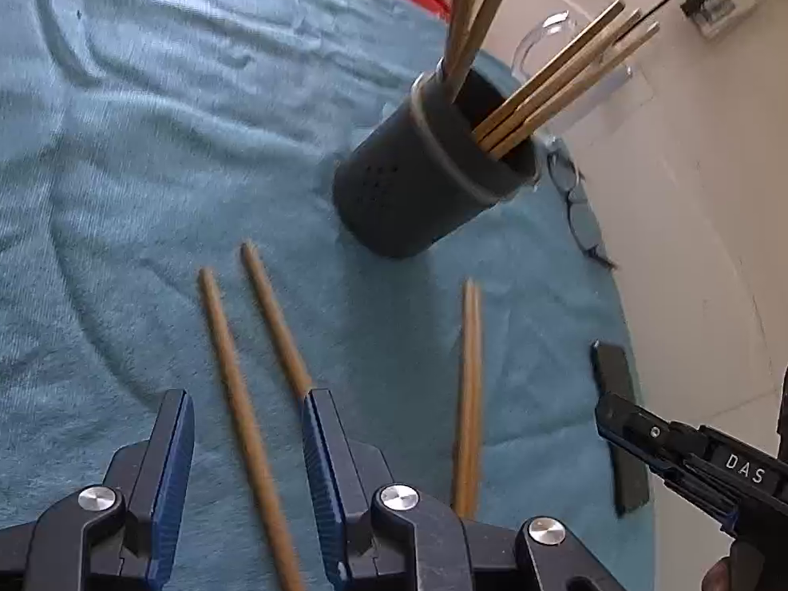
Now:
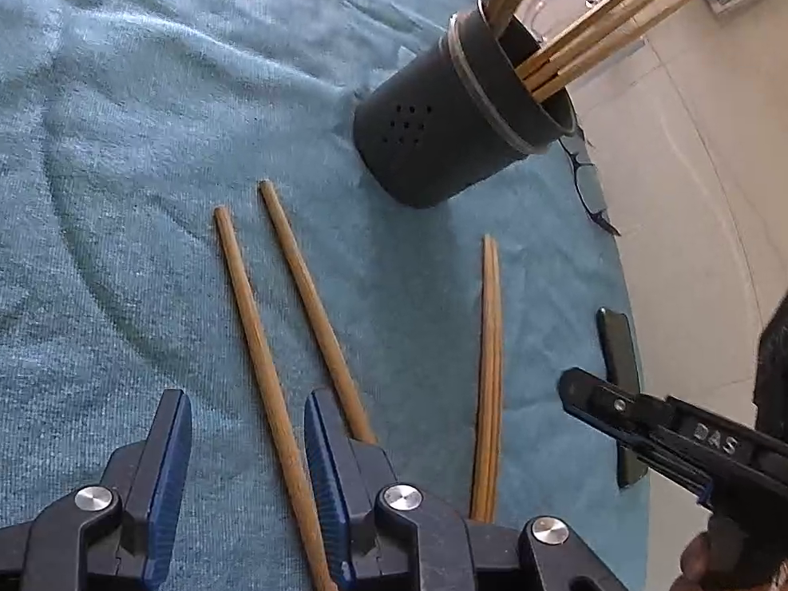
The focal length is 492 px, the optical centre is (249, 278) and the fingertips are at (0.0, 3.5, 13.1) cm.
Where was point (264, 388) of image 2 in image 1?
[243, 426]
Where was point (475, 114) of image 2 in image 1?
[438, 172]
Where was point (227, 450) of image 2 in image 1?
[207, 479]
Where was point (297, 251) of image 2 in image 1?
[275, 304]
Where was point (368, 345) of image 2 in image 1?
[342, 388]
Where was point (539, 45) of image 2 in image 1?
[502, 98]
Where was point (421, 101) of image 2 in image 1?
[387, 162]
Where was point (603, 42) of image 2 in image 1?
[565, 87]
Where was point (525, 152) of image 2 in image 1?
[491, 202]
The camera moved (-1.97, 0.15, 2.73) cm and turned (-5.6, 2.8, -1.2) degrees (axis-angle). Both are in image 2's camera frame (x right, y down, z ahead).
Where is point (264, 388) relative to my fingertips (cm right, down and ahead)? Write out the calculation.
Match in image 1: (243, 426)
Lens distortion: small
Corrected for the turn = (243, 426) rotated by (5.6, -2.8, 1.2) degrees = (217, 375)
Shift in x = 217 − 264 = -47 px
Pixels from centre = 217 − 249 = -32 px
Depth = (focal length × move right − pixels from centre × move ahead) / shift = (492 × (-1.97) − (-32) × 2.73) / (-47) = (-969.24 − (-87.36)) / (-47) = -881.88 / (-47) = 18.8 cm
Right of the camera = (x − centre x) × depth / focal length = (264 − 249) × 18.8 / 492 = 0.6 cm
Down from the camera = (y − centre y) × depth / focal length = (388 − 278) × 18.8 / 492 = 4.2 cm
Offset = (right, down, depth) − fingertips = (0.6, 4.2, 18.8) − (0.0, 3.5, 13.1) = (0.6, 0.7, 5.7) cm
Between the fingers? no
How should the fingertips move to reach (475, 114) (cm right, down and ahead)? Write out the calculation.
Match in image 1: (438, 172)
Lens distortion: too large to triangulate
Depth ≈ 19.6 cm
Right of the camera ≈ 10.2 cm
Down from the camera ≈ -7.4 cm
Offset = (right, down, depth) − fingertips = (10.2, -7.4, 19.6) − (0.0, 3.5, 13.1) = (10.2, -10.9, 6.5) cm
Between the fingers? no
